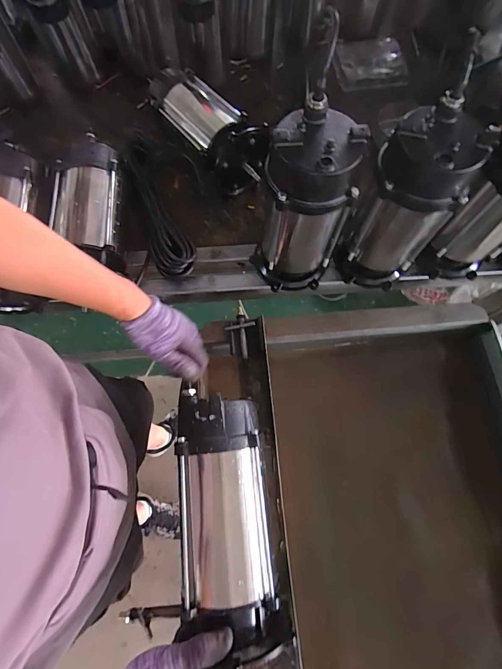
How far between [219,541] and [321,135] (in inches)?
19.60

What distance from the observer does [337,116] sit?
416 millimetres

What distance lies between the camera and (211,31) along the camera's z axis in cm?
64.5

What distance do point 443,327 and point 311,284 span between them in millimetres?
268

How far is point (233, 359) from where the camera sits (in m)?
0.81

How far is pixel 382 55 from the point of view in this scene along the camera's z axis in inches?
31.04

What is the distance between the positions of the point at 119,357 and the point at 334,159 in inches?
43.01

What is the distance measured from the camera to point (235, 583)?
1.301 feet

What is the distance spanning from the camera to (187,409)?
0.46 m

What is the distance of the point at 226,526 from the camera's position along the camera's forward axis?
1.360ft

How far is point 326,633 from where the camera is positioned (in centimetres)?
65.5

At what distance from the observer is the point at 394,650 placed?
0.63 metres

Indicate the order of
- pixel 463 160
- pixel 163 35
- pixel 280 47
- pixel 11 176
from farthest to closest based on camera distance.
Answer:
1. pixel 280 47
2. pixel 163 35
3. pixel 11 176
4. pixel 463 160

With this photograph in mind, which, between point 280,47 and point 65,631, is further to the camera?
point 280,47

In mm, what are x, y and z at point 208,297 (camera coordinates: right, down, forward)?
(-85, -76, 666)

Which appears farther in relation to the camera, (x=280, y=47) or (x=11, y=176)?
(x=280, y=47)

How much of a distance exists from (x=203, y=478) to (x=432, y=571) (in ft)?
1.75

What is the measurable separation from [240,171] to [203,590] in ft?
2.14

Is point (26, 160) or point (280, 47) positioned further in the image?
point (280, 47)

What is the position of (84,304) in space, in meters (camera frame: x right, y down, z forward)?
(-0.221, -0.041, 0.441)

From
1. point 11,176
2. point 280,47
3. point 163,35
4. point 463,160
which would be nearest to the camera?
point 463,160

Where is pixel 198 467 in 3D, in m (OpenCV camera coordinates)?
(-0.067, 0.167, 0.434)

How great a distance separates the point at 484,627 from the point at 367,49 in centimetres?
124.3
